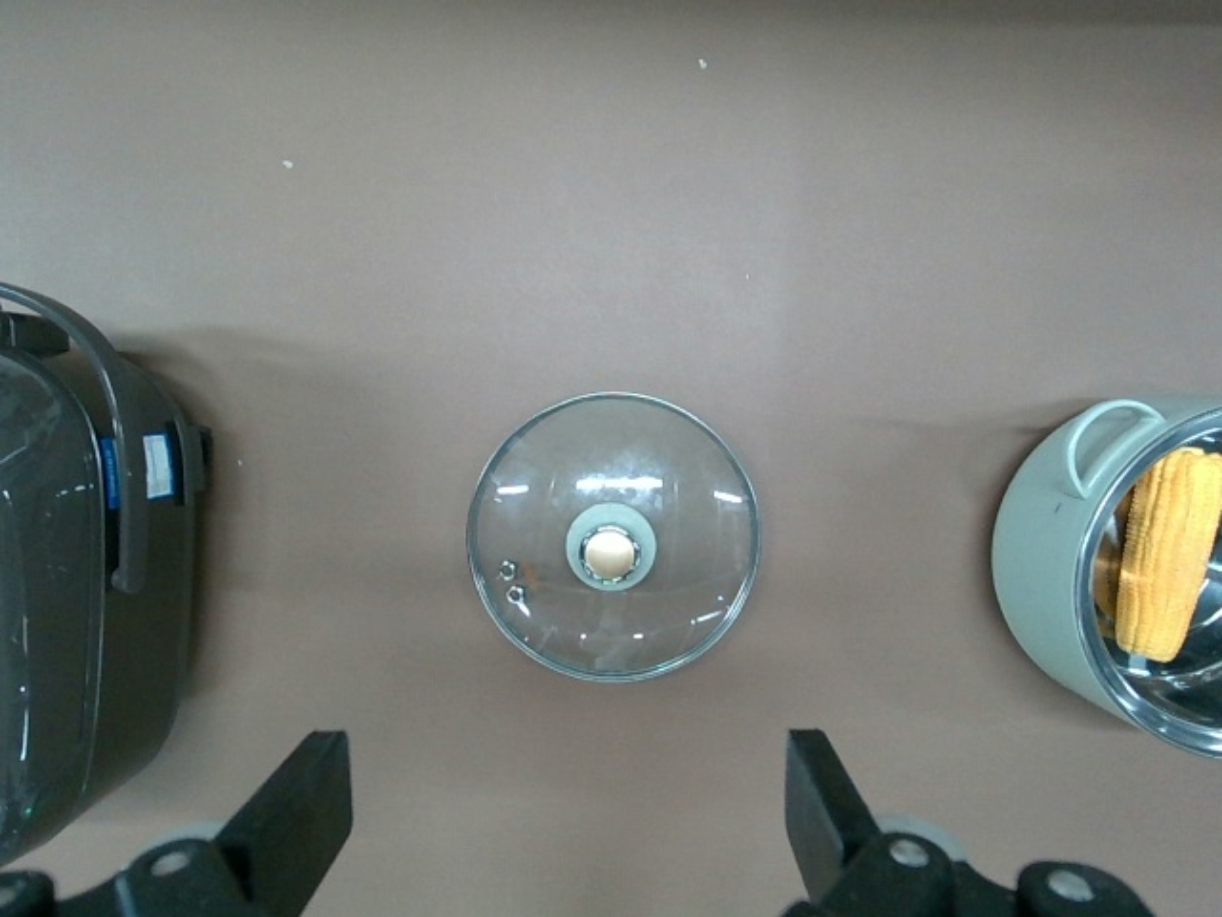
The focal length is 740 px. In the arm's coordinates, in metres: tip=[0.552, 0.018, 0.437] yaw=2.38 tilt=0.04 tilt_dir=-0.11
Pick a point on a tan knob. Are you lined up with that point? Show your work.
Tan knob: at (608, 553)
Where the gripper would land: (620, 483)
Gap right in the image: about -0.009 m
Gap up in the image: about -0.046 m
Image right, in the arm's axes = (cos(yaw), sin(yaw)) = (cos(2.38), sin(2.38)) = (-0.724, 0.690)
Image up, in the arm's axes = (-sin(yaw), cos(yaw)) = (-0.690, -0.724)
Move = gap right * image right + gap up * image up = -0.009 * (-0.724, 0.690) + (-0.046) * (-0.690, -0.724) = (0.038, 0.027) m
Target = tip + move = (0.552, 0.018) + (0.038, 0.027) = (0.590, 0.045) m
Length of the move = sqrt(0.038^2 + 0.027^2) = 0.047 m
Lined up (within 0.02 m)? 0.047 >= 0.02, so no
